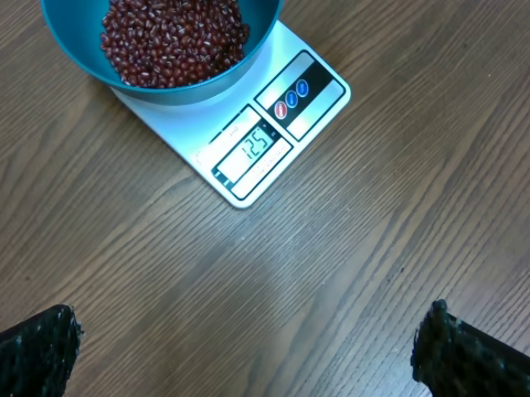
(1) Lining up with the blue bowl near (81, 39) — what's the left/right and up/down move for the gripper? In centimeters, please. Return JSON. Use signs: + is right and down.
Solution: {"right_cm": -13.0, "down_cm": -6.3}
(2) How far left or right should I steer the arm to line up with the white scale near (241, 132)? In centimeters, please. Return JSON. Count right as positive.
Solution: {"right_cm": -1.1}
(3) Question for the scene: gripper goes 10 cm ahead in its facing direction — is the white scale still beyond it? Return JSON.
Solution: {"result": true}
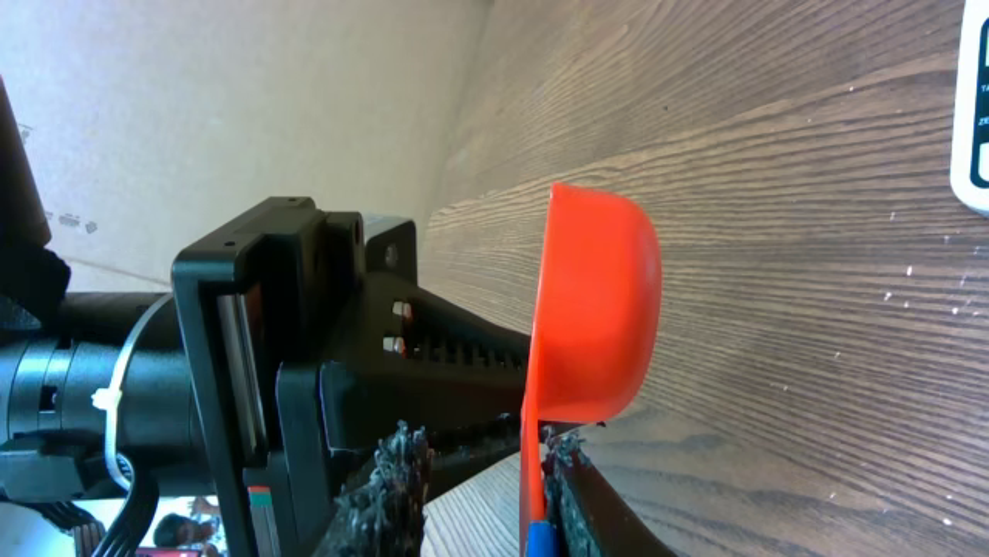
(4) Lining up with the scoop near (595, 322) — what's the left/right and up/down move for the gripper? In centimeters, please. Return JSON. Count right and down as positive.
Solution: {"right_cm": 2.4, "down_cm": -1.4}
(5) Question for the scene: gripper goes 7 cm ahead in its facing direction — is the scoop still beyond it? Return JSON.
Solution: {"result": false}
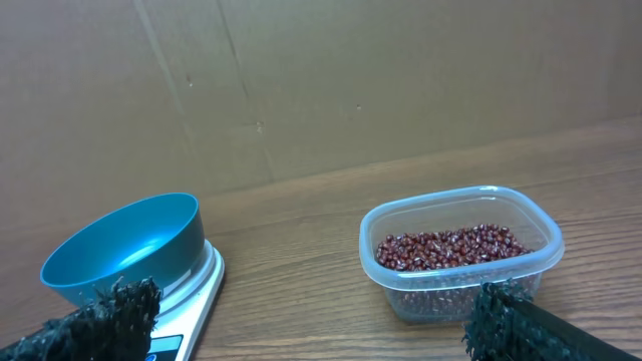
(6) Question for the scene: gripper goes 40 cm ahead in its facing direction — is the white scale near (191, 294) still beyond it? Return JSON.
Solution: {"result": false}
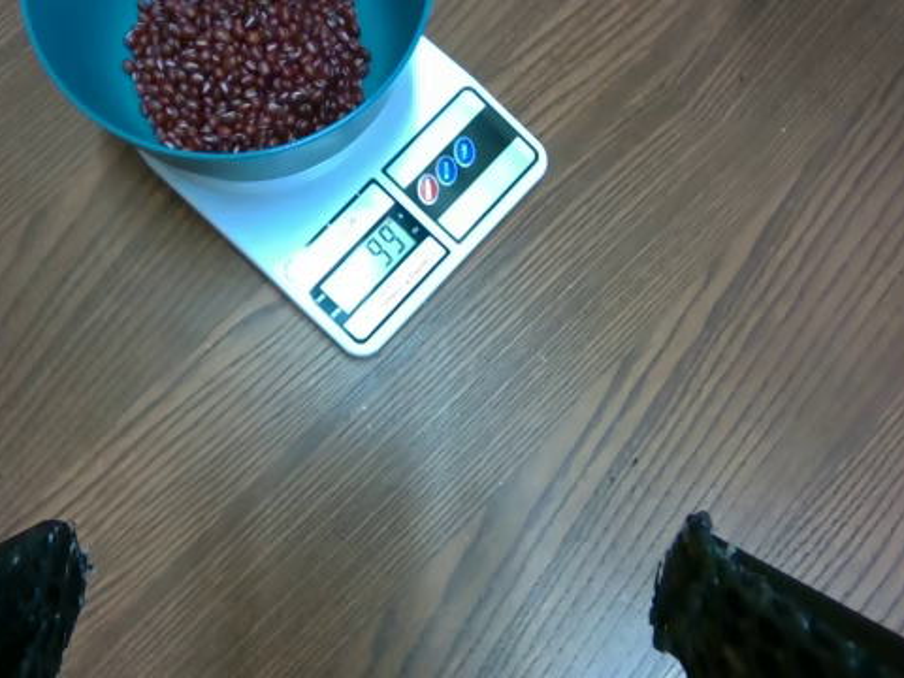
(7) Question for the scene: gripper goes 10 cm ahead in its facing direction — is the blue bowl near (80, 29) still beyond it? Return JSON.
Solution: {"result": true}
